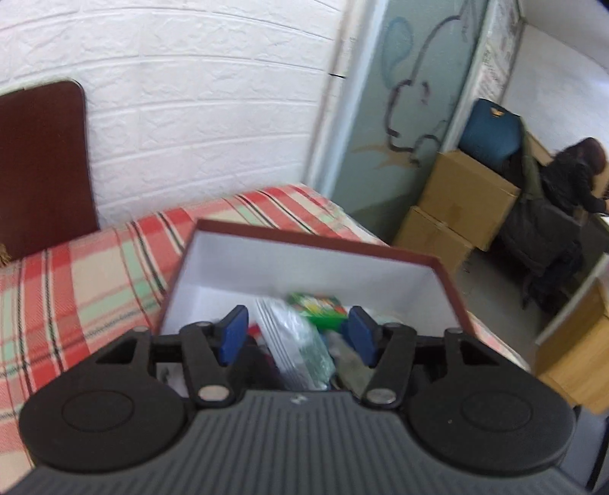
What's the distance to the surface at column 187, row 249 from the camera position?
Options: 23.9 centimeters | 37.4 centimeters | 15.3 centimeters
23.9 centimeters
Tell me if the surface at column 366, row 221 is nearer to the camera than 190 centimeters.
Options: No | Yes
Yes
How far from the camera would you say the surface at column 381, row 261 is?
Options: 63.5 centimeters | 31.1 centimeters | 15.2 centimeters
31.1 centimeters
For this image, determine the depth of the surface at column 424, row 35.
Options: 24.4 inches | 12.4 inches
24.4 inches
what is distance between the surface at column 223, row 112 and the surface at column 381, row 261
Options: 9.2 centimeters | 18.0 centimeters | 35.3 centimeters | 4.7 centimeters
35.3 centimeters
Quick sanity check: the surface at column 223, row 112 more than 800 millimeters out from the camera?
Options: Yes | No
No
